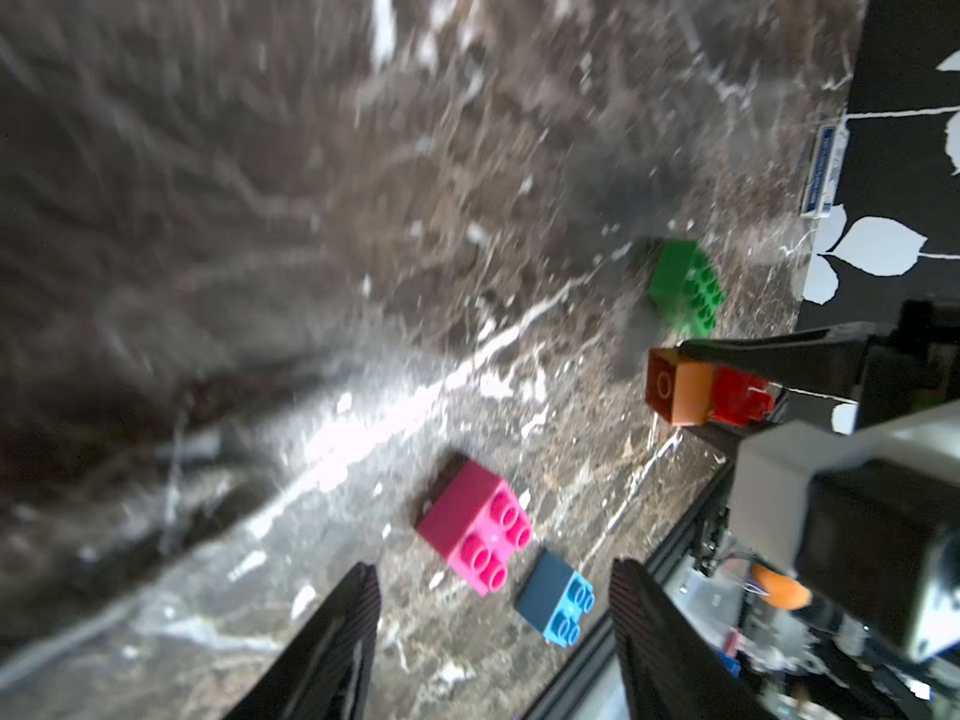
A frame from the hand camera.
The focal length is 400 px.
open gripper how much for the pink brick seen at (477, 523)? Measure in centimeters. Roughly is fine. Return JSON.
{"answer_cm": 3}

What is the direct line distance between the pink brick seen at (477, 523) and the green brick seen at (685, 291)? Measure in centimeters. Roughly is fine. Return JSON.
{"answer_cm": 17}

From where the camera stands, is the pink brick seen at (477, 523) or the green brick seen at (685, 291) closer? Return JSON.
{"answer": "pink brick"}

